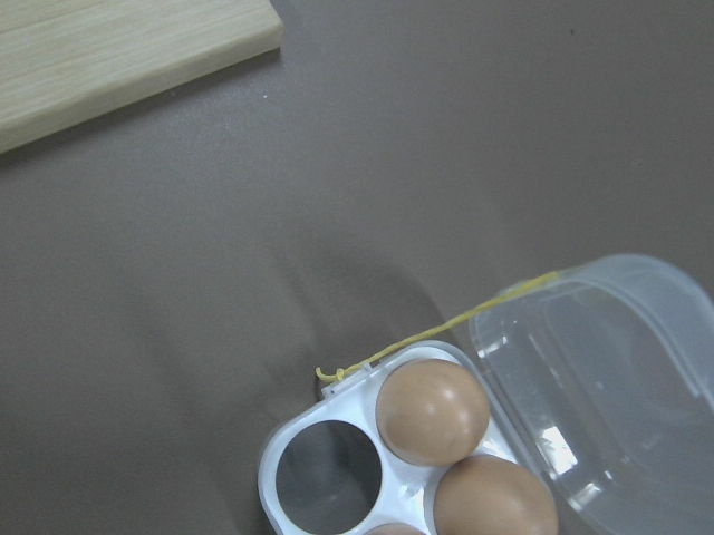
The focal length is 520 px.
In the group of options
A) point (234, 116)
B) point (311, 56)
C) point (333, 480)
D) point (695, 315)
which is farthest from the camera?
point (311, 56)

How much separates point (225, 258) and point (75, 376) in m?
0.08

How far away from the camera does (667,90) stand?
34.9 cm

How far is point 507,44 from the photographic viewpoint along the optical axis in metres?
0.32

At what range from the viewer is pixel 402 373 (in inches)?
8.23

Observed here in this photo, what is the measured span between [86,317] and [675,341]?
21.4 centimetres

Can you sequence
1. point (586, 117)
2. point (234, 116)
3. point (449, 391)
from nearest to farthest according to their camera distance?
point (449, 391) → point (234, 116) → point (586, 117)

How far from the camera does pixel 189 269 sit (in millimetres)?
235

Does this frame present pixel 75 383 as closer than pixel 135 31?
Yes

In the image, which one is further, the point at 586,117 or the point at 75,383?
the point at 586,117

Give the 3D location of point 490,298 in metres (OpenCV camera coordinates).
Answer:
(0.070, 0.015, 0.274)

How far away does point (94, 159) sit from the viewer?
0.771 feet

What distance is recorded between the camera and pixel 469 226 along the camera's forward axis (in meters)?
0.28

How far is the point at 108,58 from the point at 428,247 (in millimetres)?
174

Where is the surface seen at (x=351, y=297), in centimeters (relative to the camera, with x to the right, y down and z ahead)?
(-0.3, 1.3, 25.3)

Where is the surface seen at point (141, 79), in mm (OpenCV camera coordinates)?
(-97, -86, 233)

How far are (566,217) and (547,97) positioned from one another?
78 millimetres

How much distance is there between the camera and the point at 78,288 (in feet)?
0.72

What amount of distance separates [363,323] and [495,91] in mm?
164

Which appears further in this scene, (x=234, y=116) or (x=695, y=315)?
(x=234, y=116)

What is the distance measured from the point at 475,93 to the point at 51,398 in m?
0.27

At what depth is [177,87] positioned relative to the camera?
25.4 cm

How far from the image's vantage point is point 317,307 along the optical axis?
24.7 centimetres
